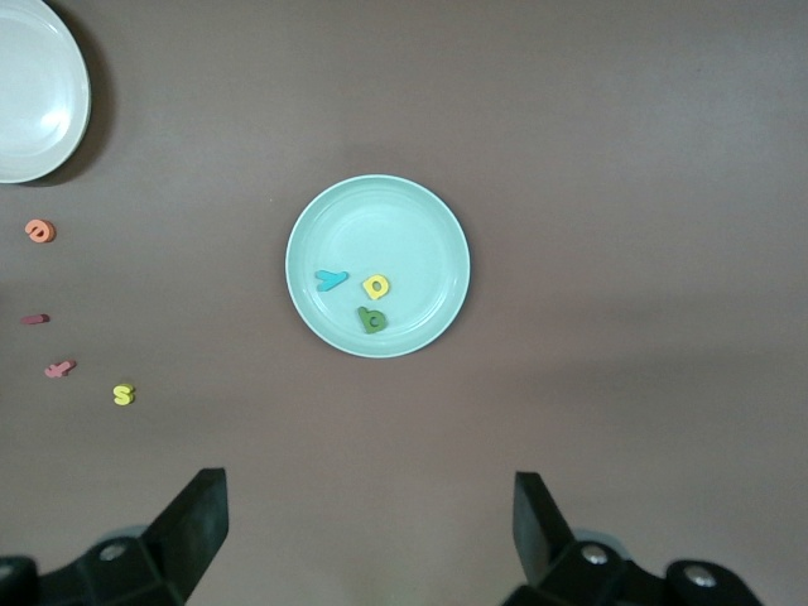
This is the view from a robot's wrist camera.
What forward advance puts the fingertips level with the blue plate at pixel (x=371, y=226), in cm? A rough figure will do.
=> About 39 centimeters along the axis.
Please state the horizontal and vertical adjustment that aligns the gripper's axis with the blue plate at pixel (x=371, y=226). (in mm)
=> Move the gripper 24 millimeters to the left and 102 millimeters up.
